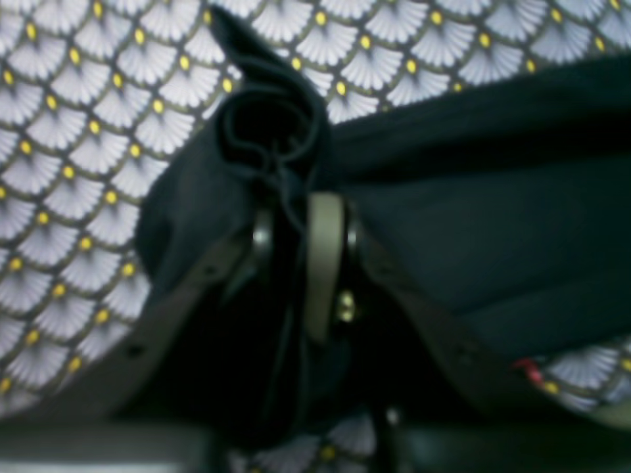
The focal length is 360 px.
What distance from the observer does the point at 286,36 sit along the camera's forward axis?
19.3 centimetres

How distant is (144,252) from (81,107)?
0.286 feet

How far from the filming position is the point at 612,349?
17.4 cm

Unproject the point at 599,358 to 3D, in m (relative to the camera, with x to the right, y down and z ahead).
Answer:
(0.135, 0.058, 0.174)

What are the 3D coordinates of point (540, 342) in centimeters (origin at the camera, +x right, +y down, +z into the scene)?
(10.1, 4.8, 16.3)

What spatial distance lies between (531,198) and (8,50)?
0.932 ft

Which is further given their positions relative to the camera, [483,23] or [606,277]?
[483,23]

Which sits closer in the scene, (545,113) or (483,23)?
(545,113)

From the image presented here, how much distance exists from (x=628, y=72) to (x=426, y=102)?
0.092 metres

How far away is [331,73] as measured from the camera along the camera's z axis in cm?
19.2

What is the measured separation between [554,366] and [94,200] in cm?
24.3

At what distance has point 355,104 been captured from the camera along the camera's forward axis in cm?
19.0

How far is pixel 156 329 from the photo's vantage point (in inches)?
2.61

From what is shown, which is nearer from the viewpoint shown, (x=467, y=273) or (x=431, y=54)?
(x=467, y=273)

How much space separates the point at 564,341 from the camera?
16.4 cm

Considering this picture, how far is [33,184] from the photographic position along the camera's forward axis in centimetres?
18.5

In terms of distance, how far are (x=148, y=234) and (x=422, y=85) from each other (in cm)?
16.2

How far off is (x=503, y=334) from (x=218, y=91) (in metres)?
0.184

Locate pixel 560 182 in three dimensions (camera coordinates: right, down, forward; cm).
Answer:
(11.5, -2.5, 17.2)

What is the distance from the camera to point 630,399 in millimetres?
179

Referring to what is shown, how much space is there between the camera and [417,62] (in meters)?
0.193
